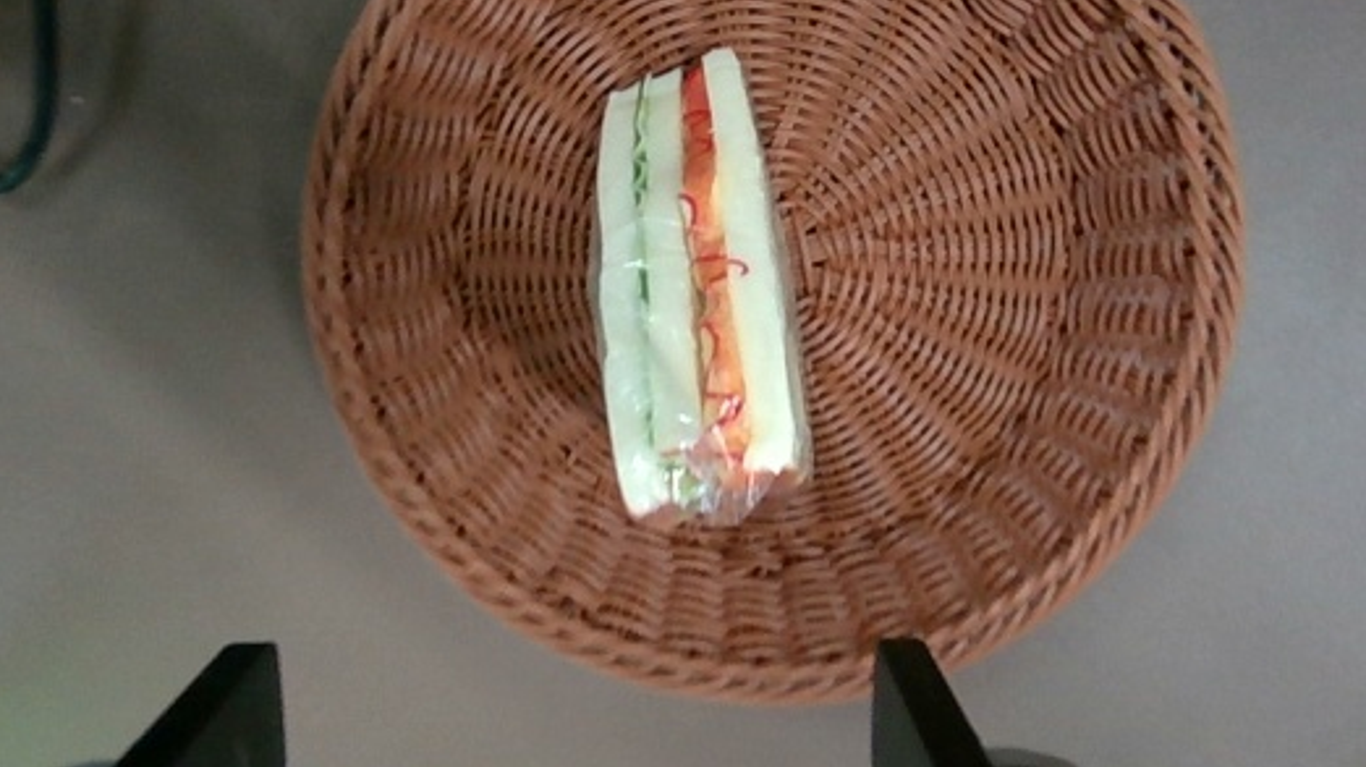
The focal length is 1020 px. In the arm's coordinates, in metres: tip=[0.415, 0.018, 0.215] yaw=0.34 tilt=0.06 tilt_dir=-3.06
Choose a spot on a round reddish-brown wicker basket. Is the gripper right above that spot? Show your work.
Round reddish-brown wicker basket: at (1016, 100)
Going straight down, the gripper lands at: (678, 473)
Gap right in the image ≈ 0.108 m
Gap up in the image ≈ 0.098 m
Image right, in the arm's axes = (cos(yaw), sin(yaw)) = (cos(0.34), sin(0.34)) = (0.943, 0.333)
Image up, in the arm's axes = (-sin(yaw), cos(yaw)) = (-0.333, 0.943)
Move = gap right * image right + gap up * image up = 0.108 * (0.943, 0.333) + 0.098 * (-0.333, 0.943) = (0.069, 0.128) m
Goal = tip + move = (0.415, 0.018) + (0.069, 0.128) = (0.484, 0.146) m
Distance to move = sqrt(0.069^2 + 0.128^2) = 0.145 m
Lined up (within 0.02 m)? 0.145 >= 0.02, so no
